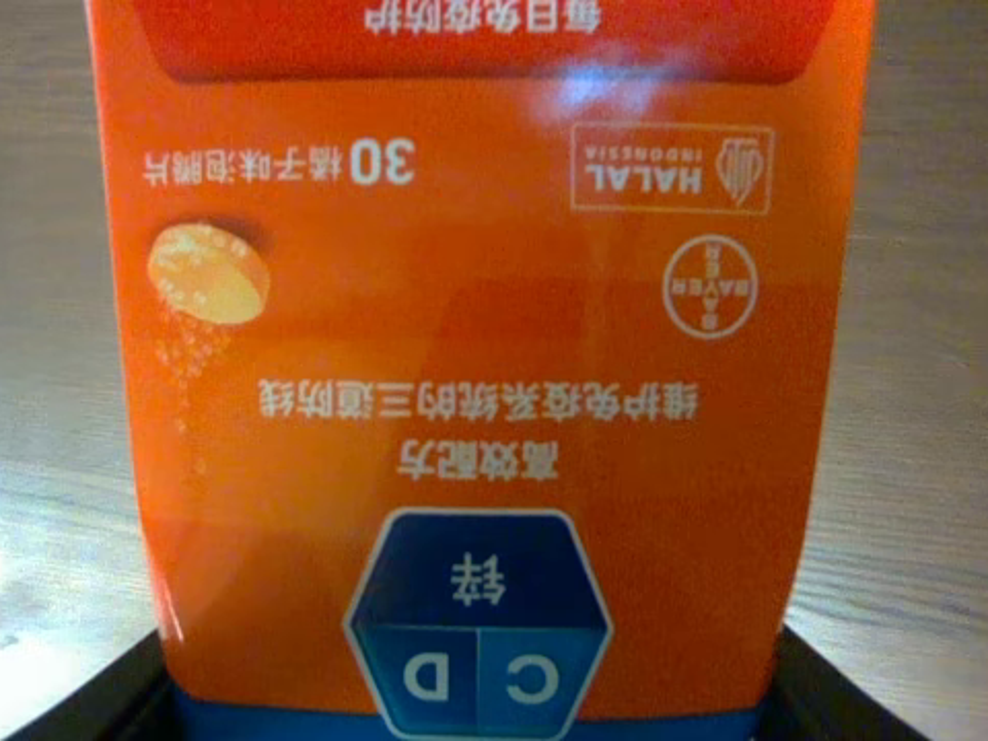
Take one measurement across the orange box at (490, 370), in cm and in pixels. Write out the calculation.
True span: about 6.3 cm
Opposite edges: (126, 370), (826, 370)
Span in the image = 826 - 126 = 700 px
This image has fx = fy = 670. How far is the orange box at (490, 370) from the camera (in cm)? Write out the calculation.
Distance from the camera = focal length * true span / span in the image = 670 * 6.3 / 700 = 6.0 cm
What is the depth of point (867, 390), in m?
0.241
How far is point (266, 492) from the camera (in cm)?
6.1
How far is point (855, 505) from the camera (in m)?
0.249
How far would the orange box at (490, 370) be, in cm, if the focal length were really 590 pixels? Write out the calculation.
Distance from the camera = focal length * true span / span in the image = 590 * 6.3 / 700 = 5.3 cm
